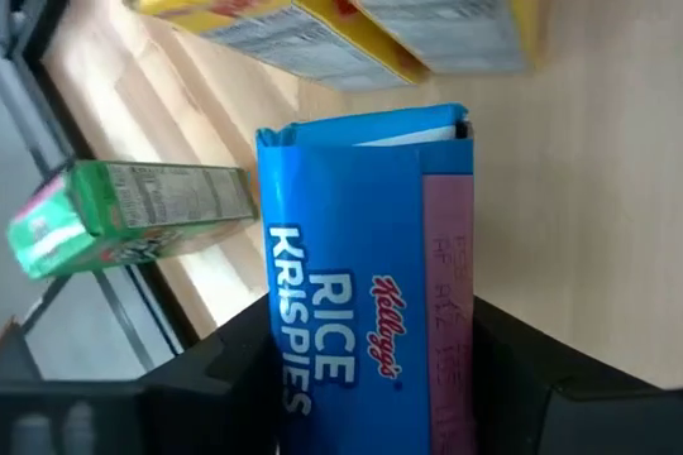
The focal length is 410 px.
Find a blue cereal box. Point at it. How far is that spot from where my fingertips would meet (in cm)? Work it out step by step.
Where the fingertips would meet: at (372, 302), depth: about 11.0 cm
Blue cereal box: at (363, 278), depth: about 6.9 cm
Ahead = object depth - fingertip depth = 6.9 - 11.0 = -4.1 cm
Right of the fingertips: about -0.5 cm
Down from the fingertips: about -1.1 cm
Distance = sqrt(ahead^2 + right^2 + down^2) = sqrt((-4.1)^2 + (-0.5)^2 + (-1.1)^2) = 4.3 cm
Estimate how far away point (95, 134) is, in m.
0.378
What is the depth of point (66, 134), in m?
0.377
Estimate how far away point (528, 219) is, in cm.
17.3
